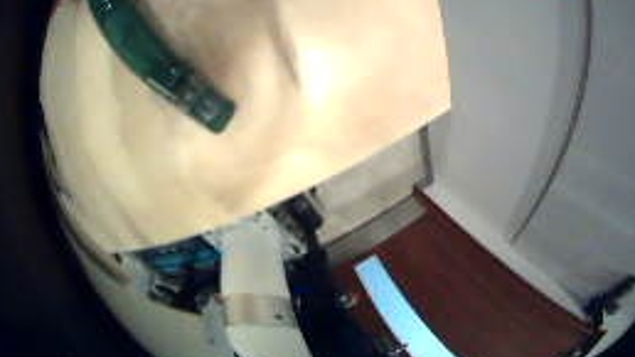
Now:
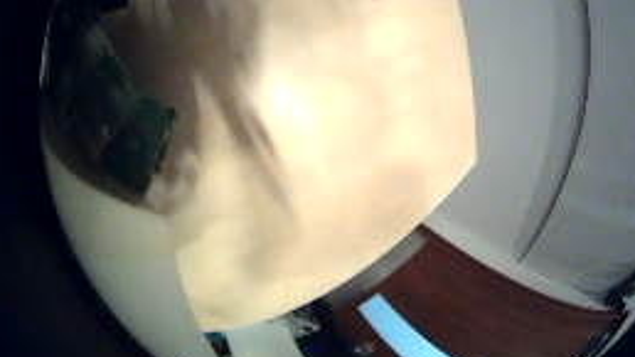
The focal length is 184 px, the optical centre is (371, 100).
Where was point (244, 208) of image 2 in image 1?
[268, 87]
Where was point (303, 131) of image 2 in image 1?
[309, 44]
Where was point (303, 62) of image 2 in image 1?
[311, 5]
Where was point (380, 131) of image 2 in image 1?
[358, 53]
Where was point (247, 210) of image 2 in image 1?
[269, 89]
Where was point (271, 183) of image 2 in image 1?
[287, 73]
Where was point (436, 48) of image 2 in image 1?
[407, 3]
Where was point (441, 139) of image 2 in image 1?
[411, 72]
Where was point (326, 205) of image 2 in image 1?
[318, 96]
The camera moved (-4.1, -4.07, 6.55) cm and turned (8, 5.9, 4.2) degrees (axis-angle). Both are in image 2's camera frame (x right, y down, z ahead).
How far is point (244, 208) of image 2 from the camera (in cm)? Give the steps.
Same point in image 1: (268, 87)
Lens distortion: too large to triangulate
Depth: about 7.7 cm
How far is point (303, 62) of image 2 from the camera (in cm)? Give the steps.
Same point in image 1: (311, 5)
Lens distortion: too large to triangulate
Depth: about 8.8 cm
